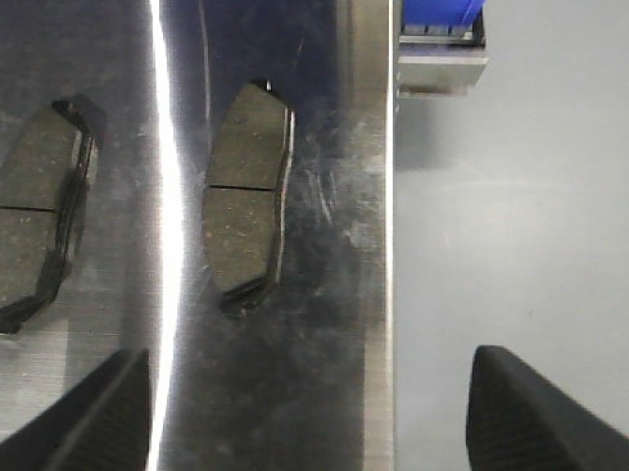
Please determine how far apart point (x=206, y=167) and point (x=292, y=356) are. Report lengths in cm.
9.8 cm
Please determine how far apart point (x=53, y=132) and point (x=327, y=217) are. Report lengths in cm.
13.8 cm
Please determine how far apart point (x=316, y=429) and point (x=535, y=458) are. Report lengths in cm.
18.4 cm
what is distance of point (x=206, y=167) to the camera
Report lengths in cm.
30.1 cm
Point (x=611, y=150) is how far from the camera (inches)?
40.3 in
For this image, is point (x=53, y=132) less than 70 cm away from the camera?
Yep
